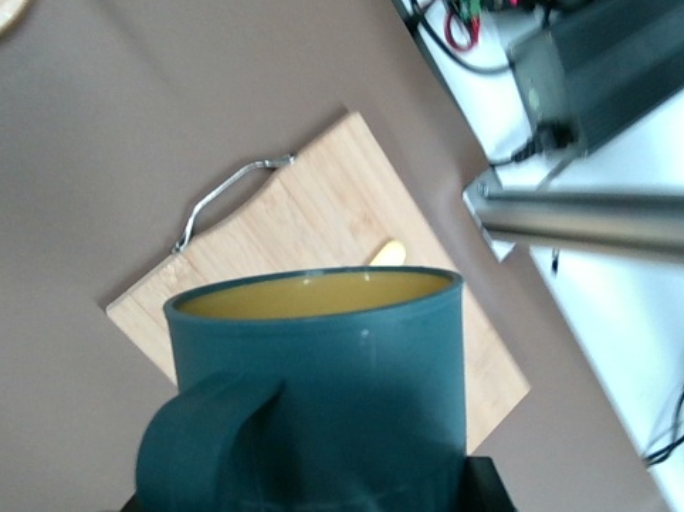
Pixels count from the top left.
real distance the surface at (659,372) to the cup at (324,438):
70.3 centimeters
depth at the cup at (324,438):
11.0 centimeters
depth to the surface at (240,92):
41.4 centimeters
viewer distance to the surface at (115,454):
40.3 centimeters
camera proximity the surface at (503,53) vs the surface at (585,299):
the surface at (503,53)
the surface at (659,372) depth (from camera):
67.2 centimeters
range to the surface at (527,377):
56.6 centimeters
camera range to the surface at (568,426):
60.1 centimeters
